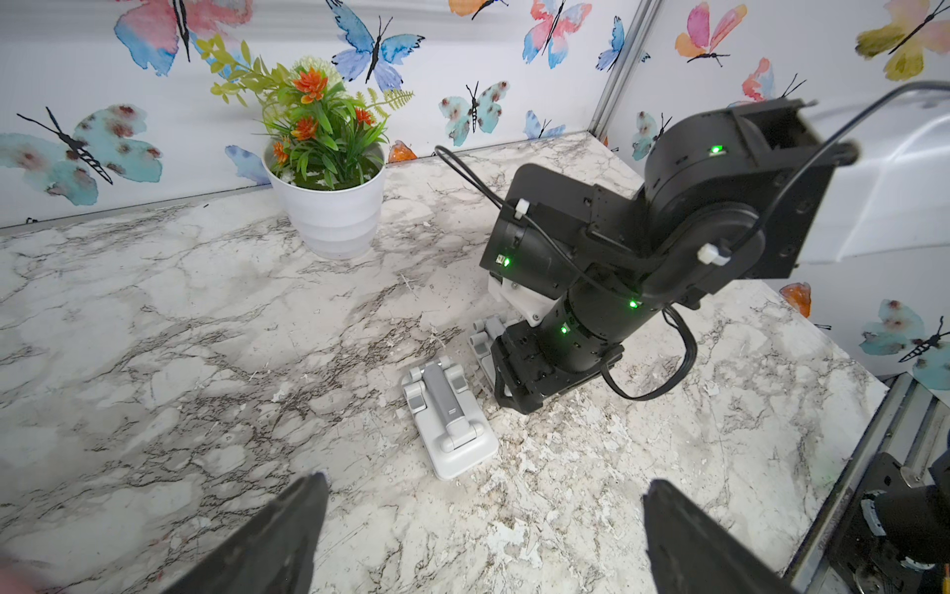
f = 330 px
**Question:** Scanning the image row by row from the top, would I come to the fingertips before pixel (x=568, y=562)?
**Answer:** Yes

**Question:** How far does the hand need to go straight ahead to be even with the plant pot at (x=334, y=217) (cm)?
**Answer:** 31.0 cm

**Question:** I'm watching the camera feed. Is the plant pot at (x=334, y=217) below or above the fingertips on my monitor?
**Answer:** Above

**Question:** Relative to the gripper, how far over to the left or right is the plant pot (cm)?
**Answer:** Left: 16.1 cm

